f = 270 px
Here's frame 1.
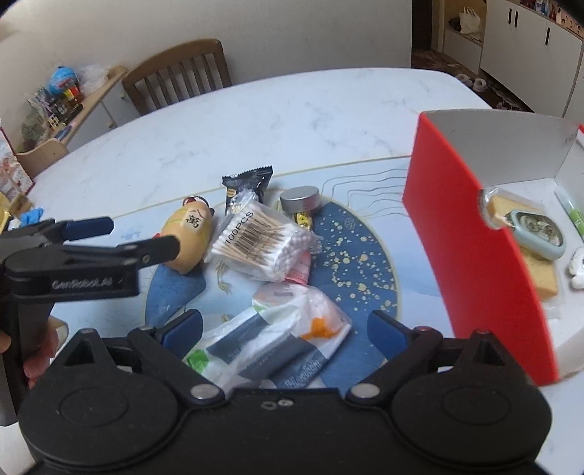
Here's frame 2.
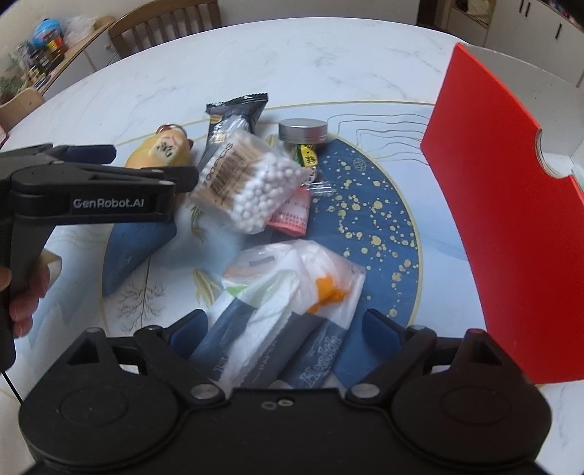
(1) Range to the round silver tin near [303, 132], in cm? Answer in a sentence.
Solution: The depth is 19.5 centimetres.
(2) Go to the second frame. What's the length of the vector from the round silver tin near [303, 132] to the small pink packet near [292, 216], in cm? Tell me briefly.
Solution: Looks like 7.4 centimetres.
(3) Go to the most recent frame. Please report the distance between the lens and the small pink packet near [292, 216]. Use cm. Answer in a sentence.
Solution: The small pink packet near [292, 216] sits about 16.9 centimetres away.
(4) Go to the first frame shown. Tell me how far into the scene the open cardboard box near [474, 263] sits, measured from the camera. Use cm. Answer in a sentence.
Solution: It's roughly 15.3 centimetres from the lens.
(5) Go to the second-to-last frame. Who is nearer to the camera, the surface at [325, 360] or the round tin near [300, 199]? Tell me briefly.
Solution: Looks like the surface at [325, 360].
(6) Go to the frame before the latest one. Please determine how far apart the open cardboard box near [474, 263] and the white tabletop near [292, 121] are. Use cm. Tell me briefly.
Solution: Roughly 32.8 centimetres.
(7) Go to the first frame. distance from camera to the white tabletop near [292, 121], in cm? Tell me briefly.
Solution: 38.1 centimetres.
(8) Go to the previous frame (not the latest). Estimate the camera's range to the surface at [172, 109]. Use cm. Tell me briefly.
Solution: Depth: 49.2 centimetres.
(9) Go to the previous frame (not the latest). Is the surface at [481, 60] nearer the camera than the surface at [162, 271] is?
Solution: no
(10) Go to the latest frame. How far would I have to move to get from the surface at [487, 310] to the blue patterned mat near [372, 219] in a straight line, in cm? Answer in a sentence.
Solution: I'd say 10.9 centimetres.
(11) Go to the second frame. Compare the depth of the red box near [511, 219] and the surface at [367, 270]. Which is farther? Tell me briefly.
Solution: the surface at [367, 270]
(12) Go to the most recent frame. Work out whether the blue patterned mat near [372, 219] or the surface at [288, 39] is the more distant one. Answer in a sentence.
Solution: That would be the surface at [288, 39].
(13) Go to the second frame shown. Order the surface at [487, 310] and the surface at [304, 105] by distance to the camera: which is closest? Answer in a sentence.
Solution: I'd say the surface at [487, 310].
